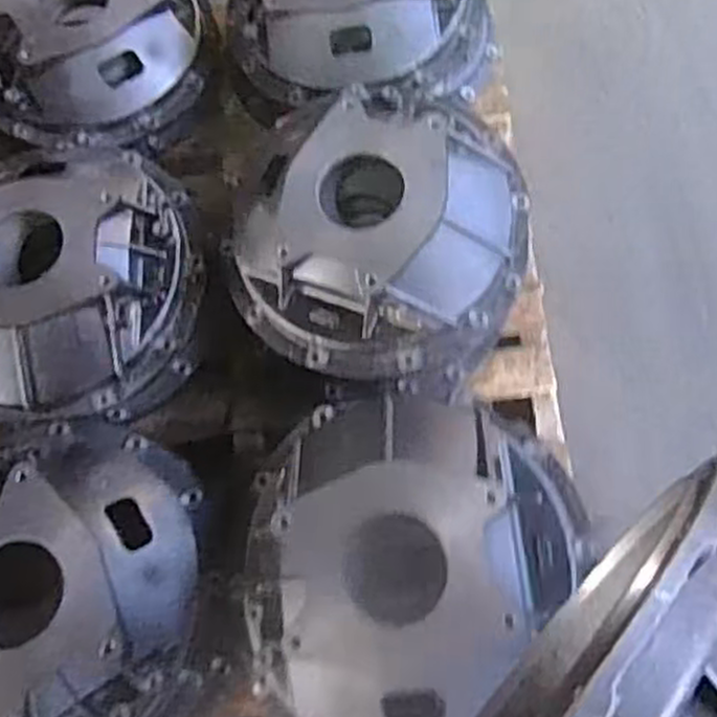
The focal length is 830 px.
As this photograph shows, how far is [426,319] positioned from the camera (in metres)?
1.098

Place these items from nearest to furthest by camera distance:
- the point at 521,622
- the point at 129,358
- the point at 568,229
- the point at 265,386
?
the point at 521,622 → the point at 129,358 → the point at 265,386 → the point at 568,229

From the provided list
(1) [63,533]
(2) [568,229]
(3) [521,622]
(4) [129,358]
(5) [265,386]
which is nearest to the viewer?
(3) [521,622]

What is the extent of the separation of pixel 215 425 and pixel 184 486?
0.632 feet

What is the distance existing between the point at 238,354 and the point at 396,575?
0.528 metres

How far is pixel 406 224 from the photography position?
3.482 feet

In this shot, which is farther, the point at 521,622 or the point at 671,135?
the point at 671,135

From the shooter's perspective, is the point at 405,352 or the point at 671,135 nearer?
the point at 405,352

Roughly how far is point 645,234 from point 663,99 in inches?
10.95

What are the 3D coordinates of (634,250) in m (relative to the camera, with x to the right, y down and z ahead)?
(0.499, -0.198, 1.464)

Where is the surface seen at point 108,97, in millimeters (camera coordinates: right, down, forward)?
(-419, -440, 1350)

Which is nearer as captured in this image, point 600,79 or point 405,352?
point 405,352

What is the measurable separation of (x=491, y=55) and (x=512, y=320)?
1.697 feet

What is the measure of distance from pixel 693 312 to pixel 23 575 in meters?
1.107

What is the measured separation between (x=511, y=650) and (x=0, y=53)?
1.205 metres

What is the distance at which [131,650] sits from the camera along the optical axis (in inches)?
40.12

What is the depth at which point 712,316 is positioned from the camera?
4.661ft

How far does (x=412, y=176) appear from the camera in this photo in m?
1.064

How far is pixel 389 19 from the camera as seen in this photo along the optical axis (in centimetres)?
125.4

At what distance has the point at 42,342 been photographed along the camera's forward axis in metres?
1.121

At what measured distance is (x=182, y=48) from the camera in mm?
1385

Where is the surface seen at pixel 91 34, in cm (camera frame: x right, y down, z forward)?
(-45.0, -55.0, 134.4)

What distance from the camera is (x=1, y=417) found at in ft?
3.889
